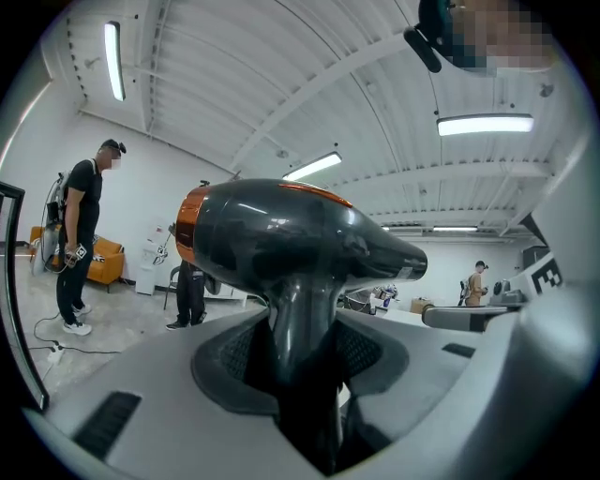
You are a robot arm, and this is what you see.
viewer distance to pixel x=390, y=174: 7.1 ft
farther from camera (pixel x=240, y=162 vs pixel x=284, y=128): pixel x=240, y=162
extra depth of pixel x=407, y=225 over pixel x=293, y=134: 6.7 ft
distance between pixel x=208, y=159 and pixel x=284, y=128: 5.7 ft
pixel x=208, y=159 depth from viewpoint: 7.8 ft
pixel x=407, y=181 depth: 6.8 ft
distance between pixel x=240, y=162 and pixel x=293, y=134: 4.9 ft
